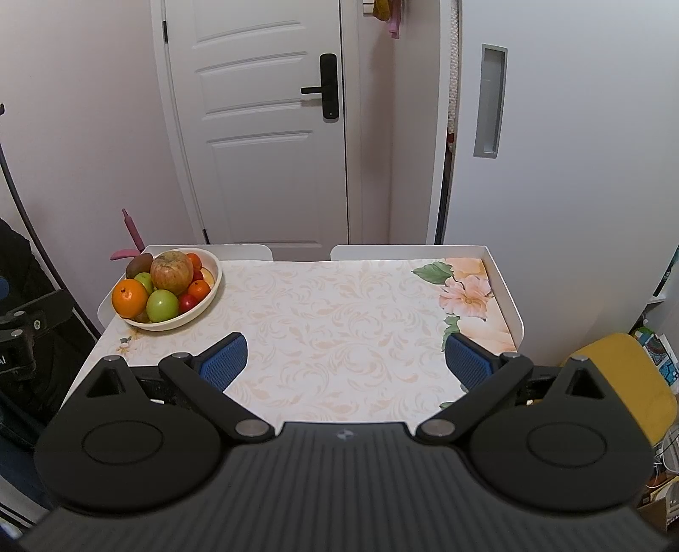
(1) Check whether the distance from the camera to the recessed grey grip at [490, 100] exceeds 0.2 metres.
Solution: Yep
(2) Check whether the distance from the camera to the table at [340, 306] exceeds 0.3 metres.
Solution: Yep
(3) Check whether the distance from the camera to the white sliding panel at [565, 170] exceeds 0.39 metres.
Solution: Yep
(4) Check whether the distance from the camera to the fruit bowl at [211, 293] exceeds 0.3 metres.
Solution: Yep
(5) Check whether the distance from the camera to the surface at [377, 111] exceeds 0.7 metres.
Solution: Yep
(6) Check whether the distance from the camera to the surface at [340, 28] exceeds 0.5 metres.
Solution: Yep
